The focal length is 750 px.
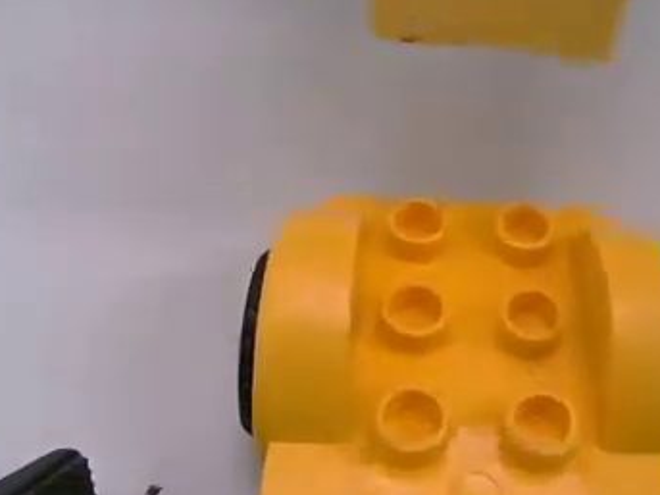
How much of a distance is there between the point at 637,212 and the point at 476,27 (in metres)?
0.07

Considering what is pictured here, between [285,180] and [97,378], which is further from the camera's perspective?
[285,180]

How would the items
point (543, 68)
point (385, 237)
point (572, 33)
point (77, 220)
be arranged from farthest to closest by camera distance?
1. point (543, 68)
2. point (77, 220)
3. point (385, 237)
4. point (572, 33)

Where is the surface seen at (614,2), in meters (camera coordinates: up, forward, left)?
(0.028, 0.082, -0.033)

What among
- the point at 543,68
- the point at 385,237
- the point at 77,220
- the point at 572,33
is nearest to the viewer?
the point at 572,33

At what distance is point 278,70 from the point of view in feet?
0.57

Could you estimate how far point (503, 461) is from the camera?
0.296ft

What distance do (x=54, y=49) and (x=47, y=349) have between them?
8.3 centimetres

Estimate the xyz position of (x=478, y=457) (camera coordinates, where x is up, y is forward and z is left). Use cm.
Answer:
(-2.6, 9.1, -1.8)

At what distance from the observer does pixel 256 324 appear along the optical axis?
3.96 inches

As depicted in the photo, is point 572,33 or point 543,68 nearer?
point 572,33

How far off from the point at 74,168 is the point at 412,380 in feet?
0.29

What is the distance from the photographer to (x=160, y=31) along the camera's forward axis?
0.609 feet

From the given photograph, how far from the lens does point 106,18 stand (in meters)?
0.19

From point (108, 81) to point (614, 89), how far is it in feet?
0.38

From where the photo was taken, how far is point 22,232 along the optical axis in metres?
0.15

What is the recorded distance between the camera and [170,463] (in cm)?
11.6

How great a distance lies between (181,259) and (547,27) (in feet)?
0.26

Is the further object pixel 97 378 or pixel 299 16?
pixel 299 16

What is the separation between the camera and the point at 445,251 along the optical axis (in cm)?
11.1

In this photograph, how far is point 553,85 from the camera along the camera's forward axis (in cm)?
17.0

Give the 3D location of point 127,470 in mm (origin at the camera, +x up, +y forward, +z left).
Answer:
(-32, 116, 29)
